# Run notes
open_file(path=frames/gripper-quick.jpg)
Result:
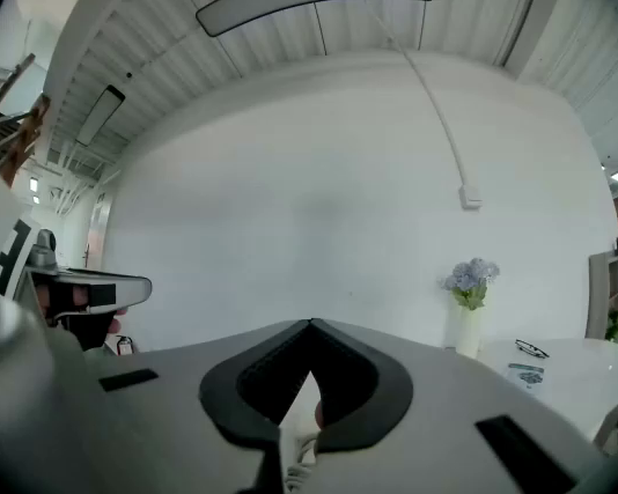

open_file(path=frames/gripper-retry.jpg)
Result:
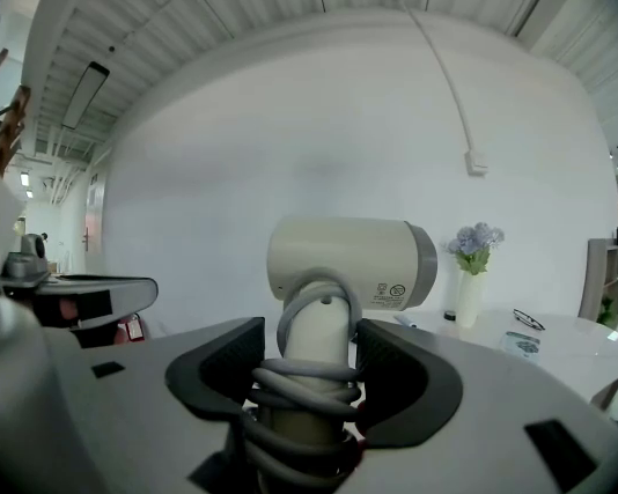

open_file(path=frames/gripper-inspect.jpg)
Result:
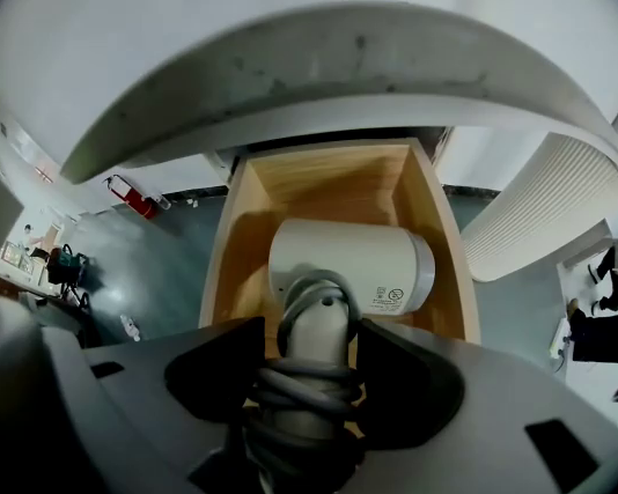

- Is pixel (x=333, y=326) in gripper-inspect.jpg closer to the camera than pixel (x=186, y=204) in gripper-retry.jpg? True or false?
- True.
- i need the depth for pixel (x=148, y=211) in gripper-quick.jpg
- Around 101.9 cm.
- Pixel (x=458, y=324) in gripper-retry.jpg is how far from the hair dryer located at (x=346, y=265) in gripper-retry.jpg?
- Around 61.9 cm.
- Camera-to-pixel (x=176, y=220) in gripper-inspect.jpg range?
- Around 98.8 cm.
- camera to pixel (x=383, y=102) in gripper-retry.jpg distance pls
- Around 56.3 cm.
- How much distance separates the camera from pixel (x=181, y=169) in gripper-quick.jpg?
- Around 97.9 cm.
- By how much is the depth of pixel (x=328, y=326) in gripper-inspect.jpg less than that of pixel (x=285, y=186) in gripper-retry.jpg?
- 60.1 cm.
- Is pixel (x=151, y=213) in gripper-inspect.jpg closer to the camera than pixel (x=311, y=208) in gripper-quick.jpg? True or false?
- False.
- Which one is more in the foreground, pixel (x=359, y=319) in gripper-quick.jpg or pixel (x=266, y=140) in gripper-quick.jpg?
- Pixel (x=359, y=319) in gripper-quick.jpg.
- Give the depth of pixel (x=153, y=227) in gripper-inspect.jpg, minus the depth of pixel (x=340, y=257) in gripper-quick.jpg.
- 36.5 cm.
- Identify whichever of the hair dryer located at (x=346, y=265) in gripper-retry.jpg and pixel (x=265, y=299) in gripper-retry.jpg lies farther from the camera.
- Pixel (x=265, y=299) in gripper-retry.jpg.
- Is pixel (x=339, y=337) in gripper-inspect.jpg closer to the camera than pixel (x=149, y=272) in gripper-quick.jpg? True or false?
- True.
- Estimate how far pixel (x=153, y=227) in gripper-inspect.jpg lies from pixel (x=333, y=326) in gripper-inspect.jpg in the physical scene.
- Around 149.1 cm.
